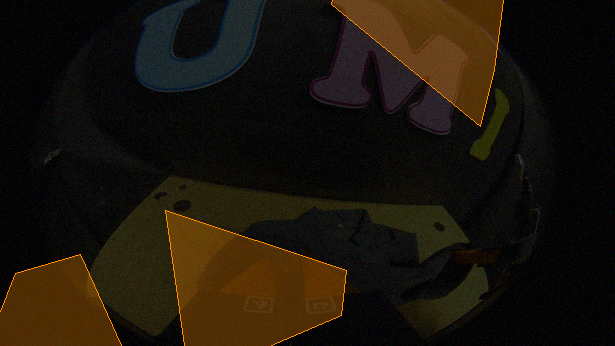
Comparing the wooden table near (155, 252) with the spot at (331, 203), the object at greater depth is the spot at (331, 203).
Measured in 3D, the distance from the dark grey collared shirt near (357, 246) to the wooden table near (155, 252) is 470 mm.
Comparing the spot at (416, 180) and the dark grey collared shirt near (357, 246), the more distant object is the spot at (416, 180).
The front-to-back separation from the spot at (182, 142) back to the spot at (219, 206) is 71 mm.
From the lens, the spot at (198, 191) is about 448 mm away.
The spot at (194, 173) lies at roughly 437 mm from the camera.
